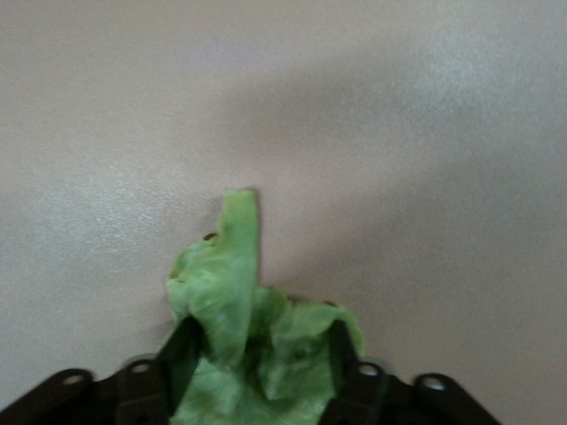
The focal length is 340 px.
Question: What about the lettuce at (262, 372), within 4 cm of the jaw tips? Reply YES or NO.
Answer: YES

